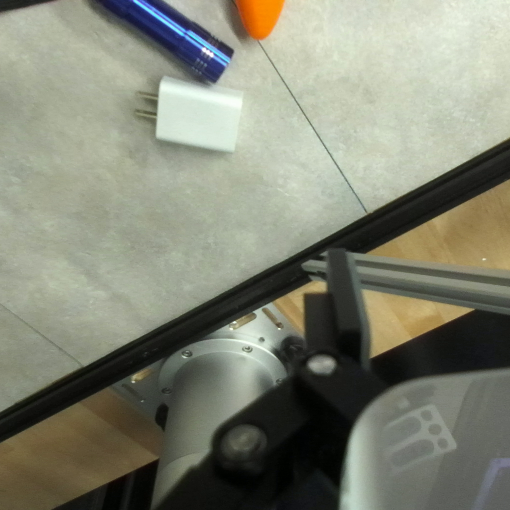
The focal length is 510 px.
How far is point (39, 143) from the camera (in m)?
0.353
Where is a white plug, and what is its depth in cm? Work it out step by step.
Location: (199, 108)
Edges: (182, 143), (193, 84)
Size in the image = sqrt((193 - 182)**2 + (143 - 84)**2) = 60 px
Physical size ~ 3.9 cm
Distance = focal length * physical size / size in the image = 510 * 3.9 / 60 = 33.1 cm
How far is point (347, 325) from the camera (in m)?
0.112
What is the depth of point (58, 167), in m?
0.365
